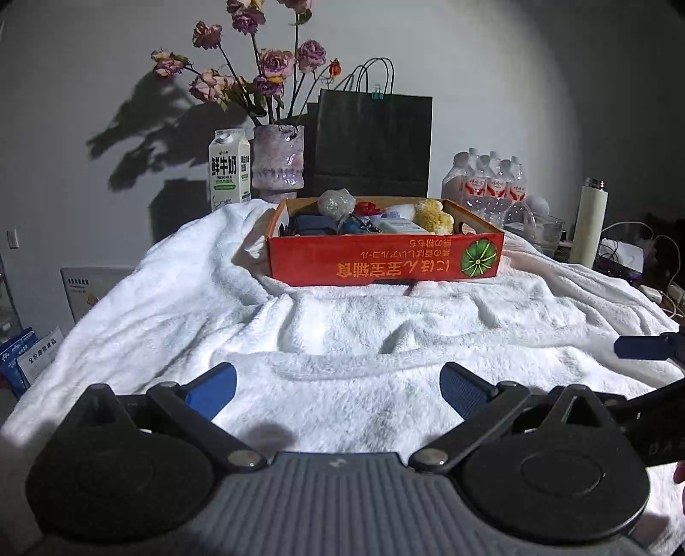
Query: Is pixel (543, 107) farther from the camera than pixel (73, 235)? Answer in JSON.
Result: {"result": false}
Query: Compared to pixel (464, 351), how much farther from the lens is pixel (353, 243)? Report lengths in cm. Answer in JSON.
Result: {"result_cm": 12.1}
Query: Tell me how far it is between pixel (73, 235) and pixel (464, 351). Report lengths in cm. Answer in JSON.
Result: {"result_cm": 122.0}
Query: Depth of pixel (440, 136) from the viewer? Report lengths in cm. Answer in JSON.
Result: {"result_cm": 71.3}
